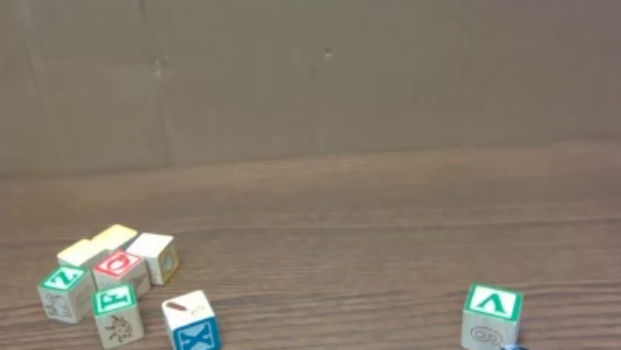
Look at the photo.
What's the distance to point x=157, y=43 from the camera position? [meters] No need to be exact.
~0.57 meters
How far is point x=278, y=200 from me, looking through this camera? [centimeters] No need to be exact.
~54 centimeters
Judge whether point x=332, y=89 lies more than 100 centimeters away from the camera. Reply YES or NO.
NO
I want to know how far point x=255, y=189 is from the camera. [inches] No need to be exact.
~22 inches
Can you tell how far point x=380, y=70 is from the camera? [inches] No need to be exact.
~23 inches
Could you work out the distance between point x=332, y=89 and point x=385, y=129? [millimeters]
~76 millimeters
